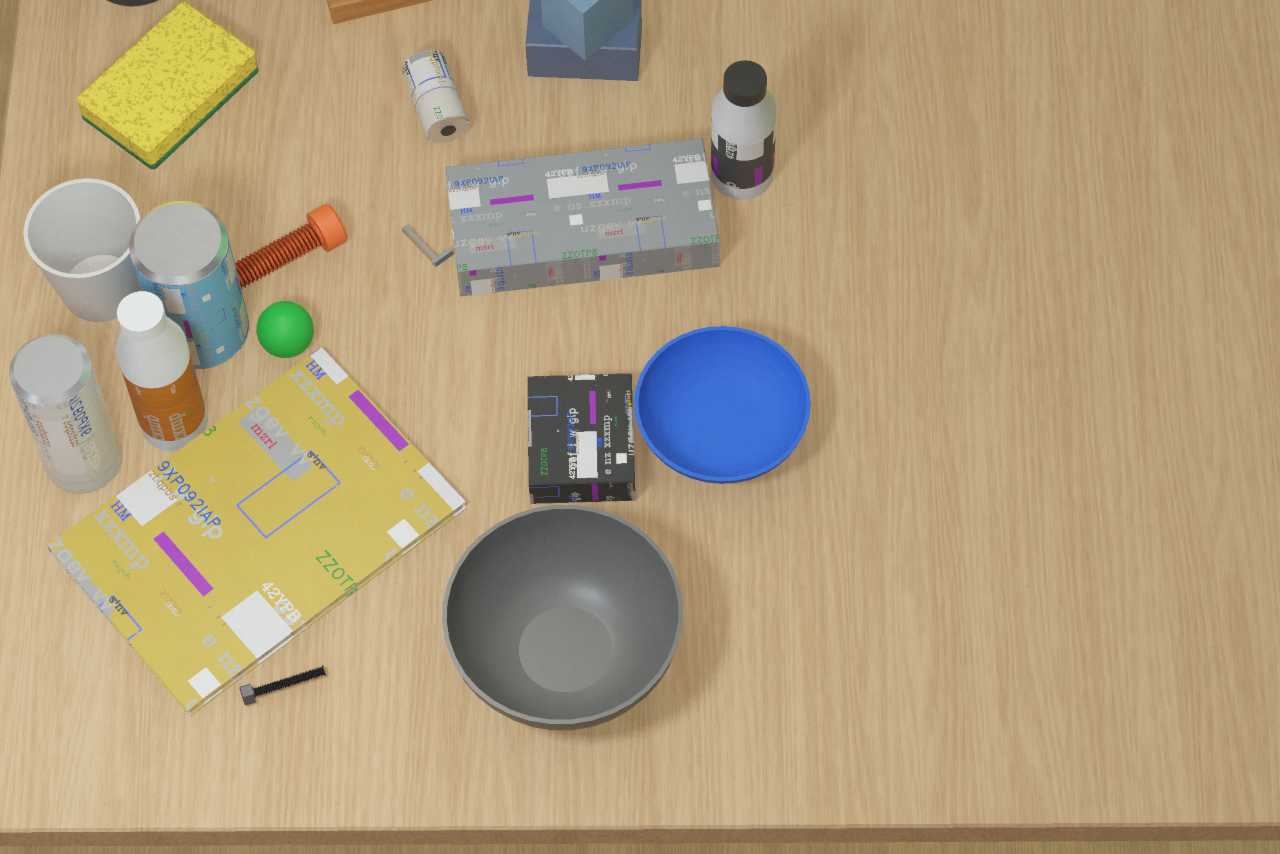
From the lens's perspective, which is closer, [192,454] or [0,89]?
[192,454]

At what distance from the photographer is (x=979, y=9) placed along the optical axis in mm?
2278

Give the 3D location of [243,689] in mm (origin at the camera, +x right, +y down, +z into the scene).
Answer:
(-260, 172, 2013)

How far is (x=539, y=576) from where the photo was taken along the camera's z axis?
204.8 centimetres

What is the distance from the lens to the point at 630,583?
2.036 metres

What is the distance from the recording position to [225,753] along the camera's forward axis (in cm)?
200.6

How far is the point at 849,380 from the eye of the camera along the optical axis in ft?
6.991

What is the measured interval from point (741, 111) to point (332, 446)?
36.3cm

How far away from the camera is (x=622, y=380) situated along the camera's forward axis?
210.0 centimetres

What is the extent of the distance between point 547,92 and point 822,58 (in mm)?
204

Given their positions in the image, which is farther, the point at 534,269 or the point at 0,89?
the point at 0,89

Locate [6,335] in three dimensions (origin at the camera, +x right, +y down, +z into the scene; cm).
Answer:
(-44.4, -6.4, 215.6)

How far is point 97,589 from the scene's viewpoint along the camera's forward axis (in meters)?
2.051

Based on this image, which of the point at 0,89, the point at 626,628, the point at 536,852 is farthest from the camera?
the point at 0,89

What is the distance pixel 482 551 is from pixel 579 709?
0.398ft

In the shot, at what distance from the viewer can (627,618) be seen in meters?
2.038

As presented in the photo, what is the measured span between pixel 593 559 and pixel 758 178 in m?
0.320
